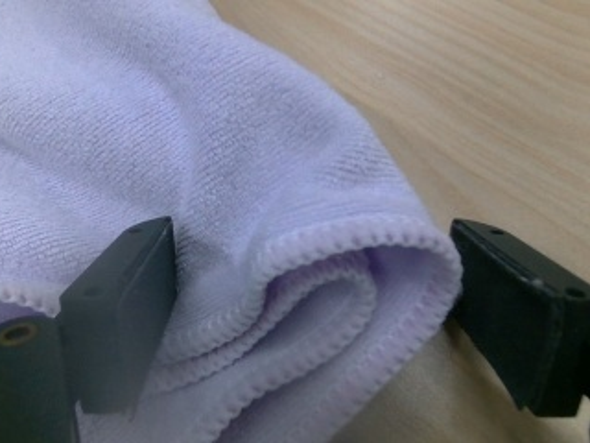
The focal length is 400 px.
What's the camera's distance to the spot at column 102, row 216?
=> 109 millimetres.
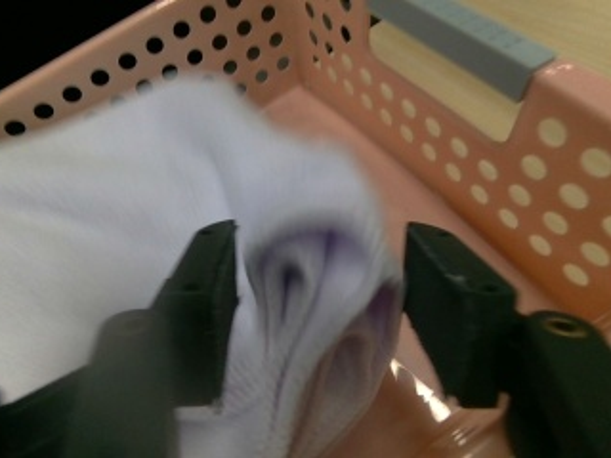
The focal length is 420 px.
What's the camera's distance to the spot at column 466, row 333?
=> 72 millimetres.
